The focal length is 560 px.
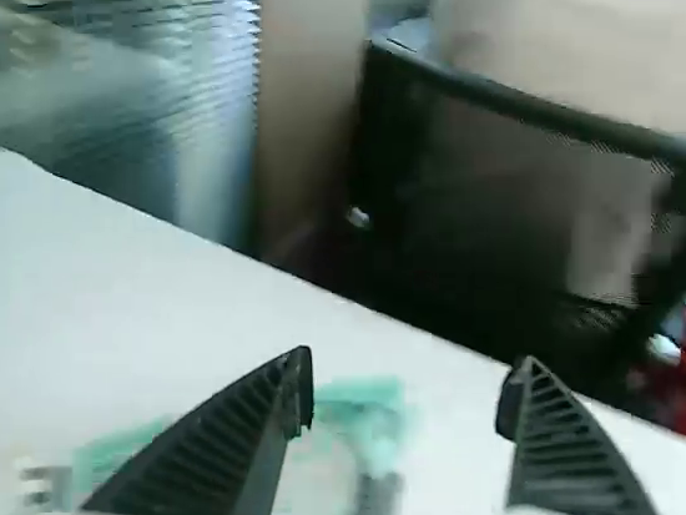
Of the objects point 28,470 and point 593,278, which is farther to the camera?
point 593,278

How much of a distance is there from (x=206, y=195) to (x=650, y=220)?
869 mm

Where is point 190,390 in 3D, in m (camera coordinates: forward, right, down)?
(0.452, -0.123, 0.108)

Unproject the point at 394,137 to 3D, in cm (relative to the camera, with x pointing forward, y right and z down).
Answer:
(77.0, 7.0, -16.3)

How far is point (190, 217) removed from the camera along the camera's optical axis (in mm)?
1219

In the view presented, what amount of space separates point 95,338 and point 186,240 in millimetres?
162

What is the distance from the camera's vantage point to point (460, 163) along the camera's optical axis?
0.74 m

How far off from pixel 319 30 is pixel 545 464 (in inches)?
48.84

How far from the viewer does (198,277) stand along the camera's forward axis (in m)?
0.56

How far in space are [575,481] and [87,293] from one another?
1.694ft

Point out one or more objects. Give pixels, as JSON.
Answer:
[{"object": "black mesh chair", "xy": [519, 211]}]

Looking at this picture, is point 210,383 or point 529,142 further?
point 529,142

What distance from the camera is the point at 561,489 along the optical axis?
86 millimetres

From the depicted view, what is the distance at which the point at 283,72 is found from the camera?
121.5cm

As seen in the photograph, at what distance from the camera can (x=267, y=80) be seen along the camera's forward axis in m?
1.19

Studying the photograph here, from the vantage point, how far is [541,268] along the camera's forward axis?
77.4 cm

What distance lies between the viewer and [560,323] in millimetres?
809

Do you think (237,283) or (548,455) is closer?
(548,455)
